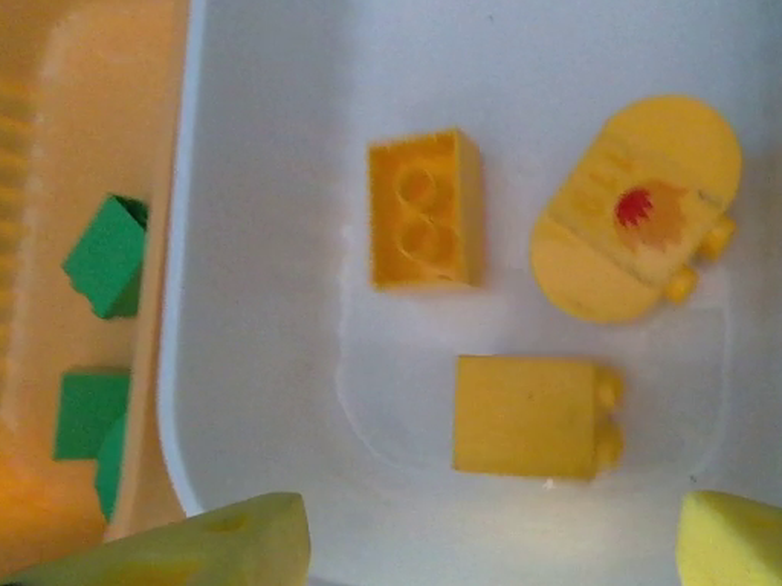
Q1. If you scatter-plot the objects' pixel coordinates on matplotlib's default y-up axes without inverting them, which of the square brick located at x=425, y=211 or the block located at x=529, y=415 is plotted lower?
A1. the square brick

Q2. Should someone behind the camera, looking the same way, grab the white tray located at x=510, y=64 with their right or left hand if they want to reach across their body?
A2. left

